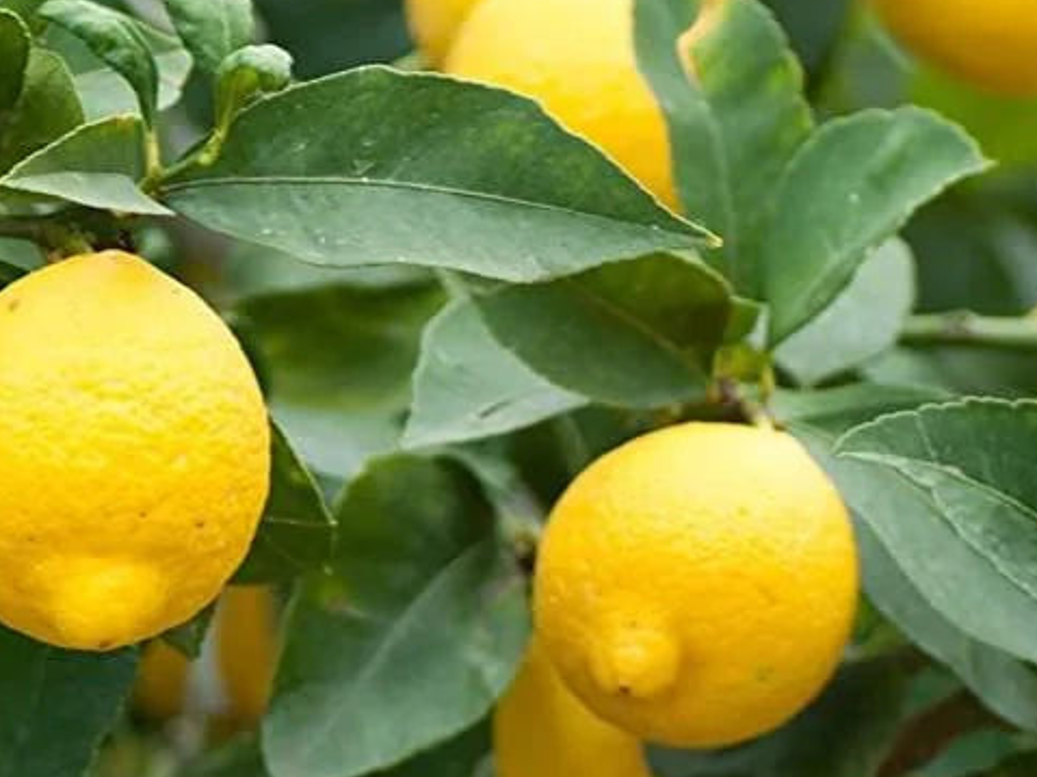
Q: Which is the far one, the ripe lemon at (92, 453) or the spot at (356, 693)?
A: the spot at (356, 693)
B: the ripe lemon at (92, 453)
A: A
Q: For this image, is the spot at (793, 271) less than 2000 millimetres away from the camera?
A: Yes
B: No
A: A
Q: Distance from the green leaf at (423, 182) to the ripe lemon at (92, 453)?
A: 85 millimetres
B: 45 millimetres
A: A
Q: Guess how far the green leaf at (423, 182) is from the lens.
A: 874 millimetres
B: 204 millimetres
C: 422 millimetres
D: 1809 millimetres
A: A
Q: Check whether the distance from the camera to the spot at (654, 401) exceeds 2000 millimetres.
A: Yes
B: No
A: B
Q: Compute the depth of the spot at (717, 325) in camera coordinates.
A: 976 millimetres
B: 485 millimetres
C: 1385 millimetres
D: 688 millimetres
A: A
Q: Straight-line distance, the spot at (356, 693) to the spot at (717, 325)?
A: 239 millimetres
B: 113 millimetres
C: 505 millimetres
A: B
Q: If you stretched a string from the spot at (654, 401) straight to the spot at (793, 271), how long would it be?
A: 79 millimetres
B: 22 millimetres
C: 42 millimetres
A: C
